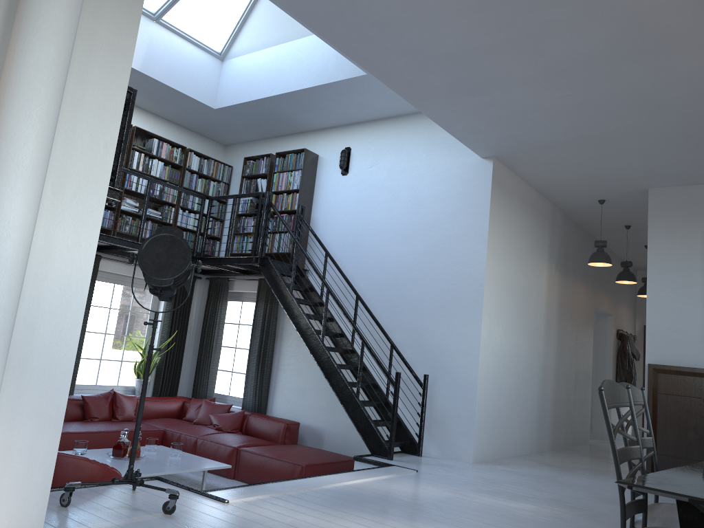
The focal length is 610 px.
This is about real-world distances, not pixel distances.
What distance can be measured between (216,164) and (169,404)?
3540mm

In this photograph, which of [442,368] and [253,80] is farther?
[253,80]

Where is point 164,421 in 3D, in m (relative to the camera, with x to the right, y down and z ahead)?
(-2.40, 2.33, 7.81)

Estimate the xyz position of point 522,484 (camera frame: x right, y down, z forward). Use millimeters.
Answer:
(1496, 2151, 5354)

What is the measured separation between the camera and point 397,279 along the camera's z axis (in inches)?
286

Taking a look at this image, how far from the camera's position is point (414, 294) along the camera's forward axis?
7094mm

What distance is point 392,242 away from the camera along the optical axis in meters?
7.44

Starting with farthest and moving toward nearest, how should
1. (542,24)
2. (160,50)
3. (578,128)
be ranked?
(160,50)
(578,128)
(542,24)

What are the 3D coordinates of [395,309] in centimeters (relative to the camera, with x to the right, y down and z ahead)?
(52, 83, 720)

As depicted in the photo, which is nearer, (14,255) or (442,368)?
(14,255)

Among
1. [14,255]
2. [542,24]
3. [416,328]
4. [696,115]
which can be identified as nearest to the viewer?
[14,255]

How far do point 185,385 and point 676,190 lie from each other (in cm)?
710

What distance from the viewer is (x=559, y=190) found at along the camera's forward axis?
25.6 feet

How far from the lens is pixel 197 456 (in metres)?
6.45

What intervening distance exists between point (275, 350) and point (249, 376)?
1.64ft

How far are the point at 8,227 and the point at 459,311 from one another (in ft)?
16.7

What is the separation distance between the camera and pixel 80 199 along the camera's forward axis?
2939mm

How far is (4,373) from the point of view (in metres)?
2.64

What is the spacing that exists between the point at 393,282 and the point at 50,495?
4570 millimetres

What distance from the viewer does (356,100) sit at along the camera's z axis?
7.47 meters

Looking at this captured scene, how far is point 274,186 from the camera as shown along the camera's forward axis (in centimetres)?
847

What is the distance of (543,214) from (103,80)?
20.9ft

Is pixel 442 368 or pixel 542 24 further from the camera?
pixel 442 368
